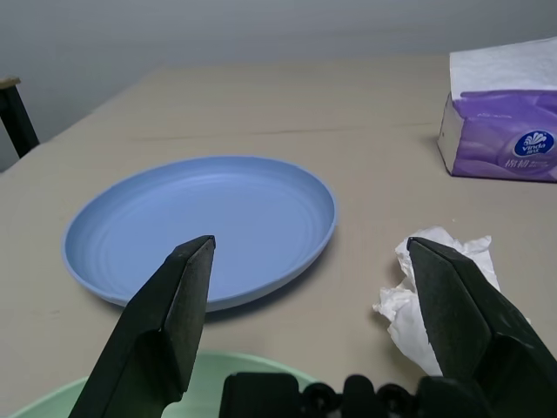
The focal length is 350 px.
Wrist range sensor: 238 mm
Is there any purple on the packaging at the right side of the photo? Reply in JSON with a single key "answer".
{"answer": "yes"}

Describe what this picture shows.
A dark two-fingered gripper is over a beige table with a blue plate, part of a light green dish, a crumpled white tissue and a purple and white pack of tissues.

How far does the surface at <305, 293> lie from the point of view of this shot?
about 8.1 inches

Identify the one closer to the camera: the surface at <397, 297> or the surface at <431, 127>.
the surface at <397, 297>

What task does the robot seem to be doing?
Picking up a crumpled tissue

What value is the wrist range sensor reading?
238 mm

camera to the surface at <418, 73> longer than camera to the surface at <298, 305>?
yes

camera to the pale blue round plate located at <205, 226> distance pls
about 10.3 inches

